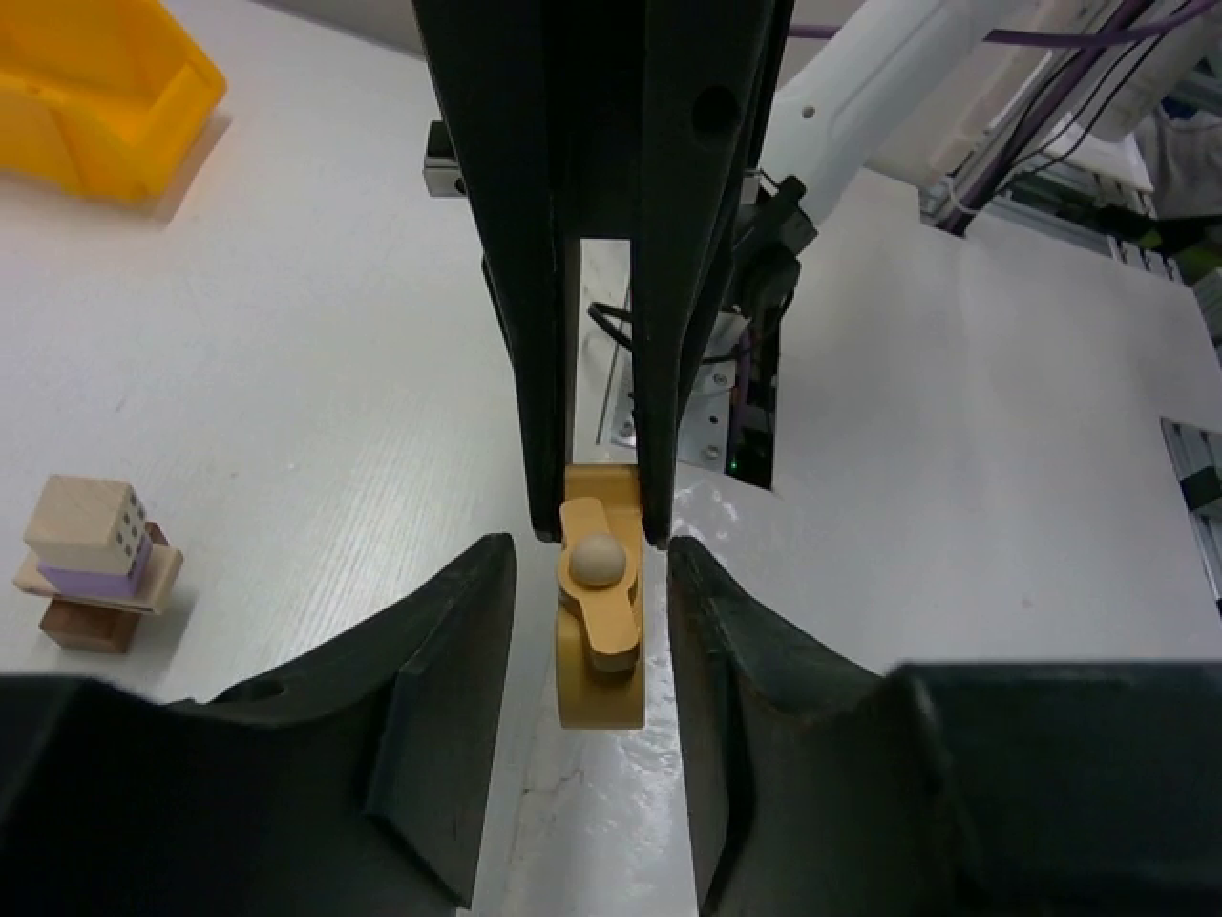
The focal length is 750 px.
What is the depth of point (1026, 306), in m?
0.704
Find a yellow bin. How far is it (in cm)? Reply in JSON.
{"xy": [107, 90], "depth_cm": 51.9}
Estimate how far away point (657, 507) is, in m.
0.147
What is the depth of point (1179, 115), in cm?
92.1
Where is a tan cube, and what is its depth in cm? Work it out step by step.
Position in the image: (86, 524)
Opposite edges: (80, 569), (90, 478)
Apparent span = √((90 − 80)² + (569 − 478)²) = 92 px
True span ≈ 3.6 cm
Distance from the camera = focal length × true span ÷ apparent span = 750 × 3.6 ÷ 92 = 29.3 cm
